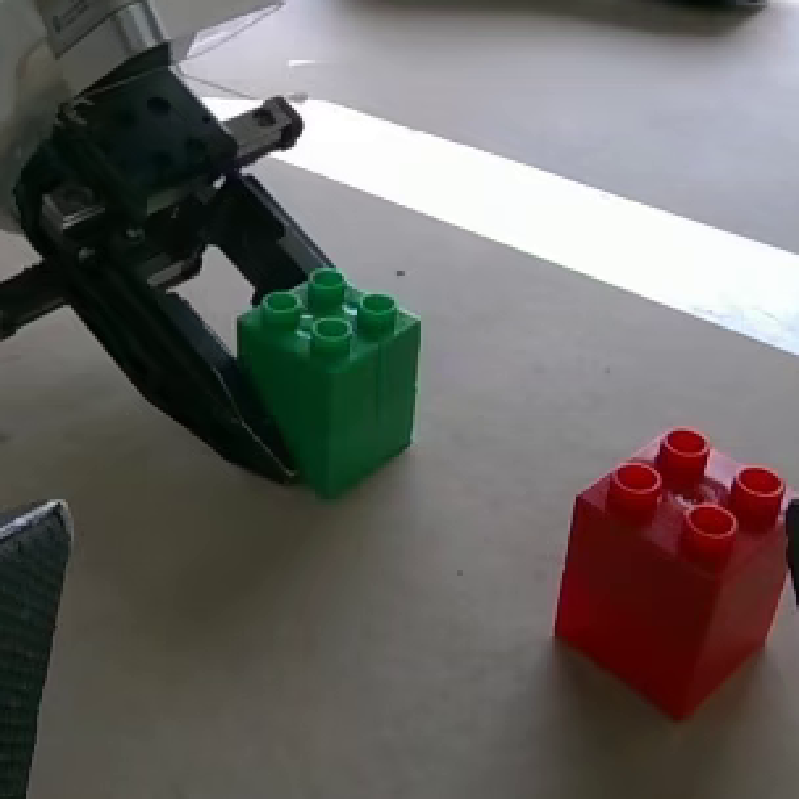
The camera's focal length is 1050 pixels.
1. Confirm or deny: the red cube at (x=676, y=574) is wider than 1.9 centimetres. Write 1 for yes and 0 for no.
1
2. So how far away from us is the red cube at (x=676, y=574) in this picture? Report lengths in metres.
0.181 metres from the camera.
